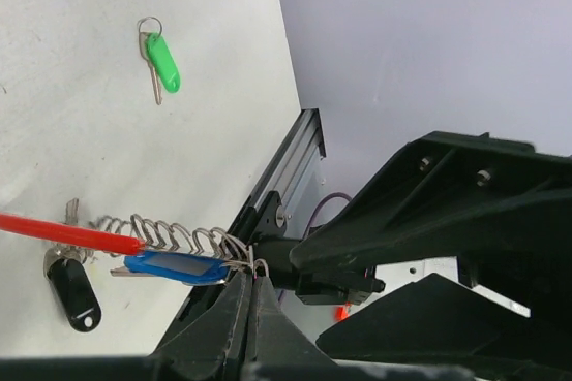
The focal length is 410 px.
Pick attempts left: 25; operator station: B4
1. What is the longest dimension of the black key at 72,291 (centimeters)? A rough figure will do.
5cm
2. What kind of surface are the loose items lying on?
A white tabletop
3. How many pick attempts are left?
There are 25 pick attempts left.
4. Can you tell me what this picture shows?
A black robot gripper is close to a blue-tagged key and a metal coil with a red strip, with green-tagged and black-tagged keys lying nearby on a white surface.
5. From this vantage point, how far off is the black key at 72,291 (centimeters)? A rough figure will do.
25cm
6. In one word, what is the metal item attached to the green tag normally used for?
Unlocking
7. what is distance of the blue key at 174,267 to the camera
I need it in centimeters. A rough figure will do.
17cm
